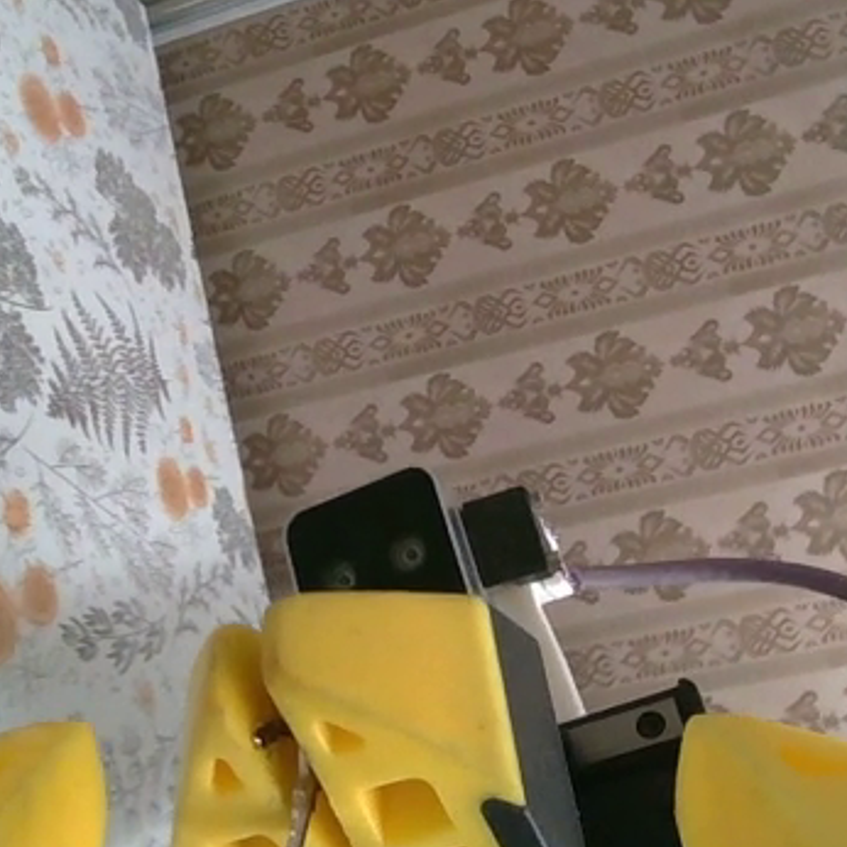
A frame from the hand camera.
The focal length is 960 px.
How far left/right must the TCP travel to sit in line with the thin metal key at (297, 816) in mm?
Left: 13 mm.
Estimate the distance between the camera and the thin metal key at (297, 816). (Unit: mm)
129 mm.
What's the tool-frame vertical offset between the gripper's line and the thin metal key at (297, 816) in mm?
Down: 34 mm.
